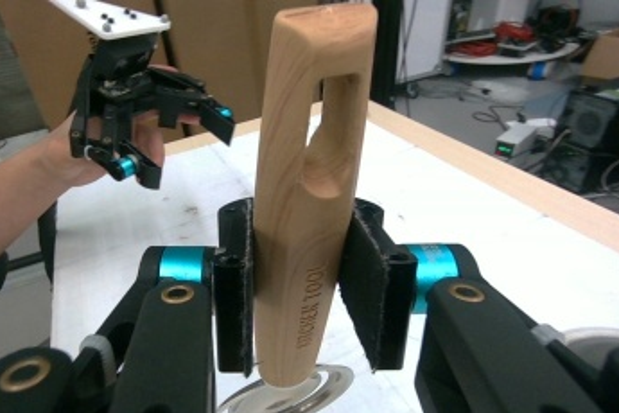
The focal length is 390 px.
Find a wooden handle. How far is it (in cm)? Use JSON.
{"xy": [323, 35], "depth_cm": 6.5}
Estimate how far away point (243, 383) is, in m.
0.298
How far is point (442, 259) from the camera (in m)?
0.079
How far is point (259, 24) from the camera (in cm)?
181.1
